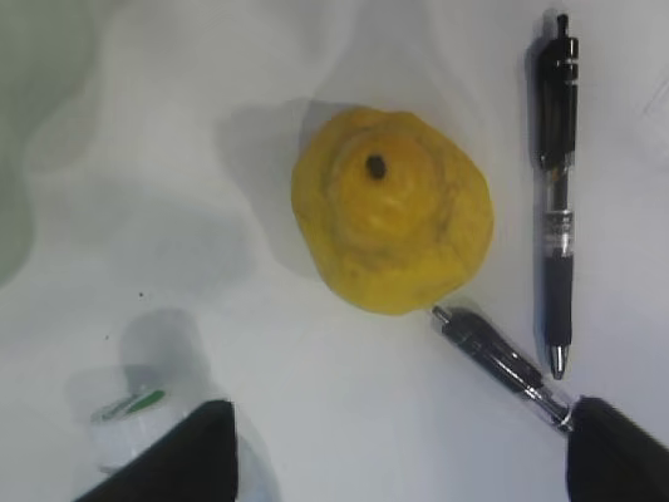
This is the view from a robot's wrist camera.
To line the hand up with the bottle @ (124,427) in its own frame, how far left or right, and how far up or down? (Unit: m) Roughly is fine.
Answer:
0.10m to the left and 0.05m down
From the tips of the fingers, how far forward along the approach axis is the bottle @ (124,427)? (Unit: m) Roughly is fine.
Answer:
0.08m
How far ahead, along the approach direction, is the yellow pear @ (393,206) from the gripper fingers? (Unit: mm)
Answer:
65mm
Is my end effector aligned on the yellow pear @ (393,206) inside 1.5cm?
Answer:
no
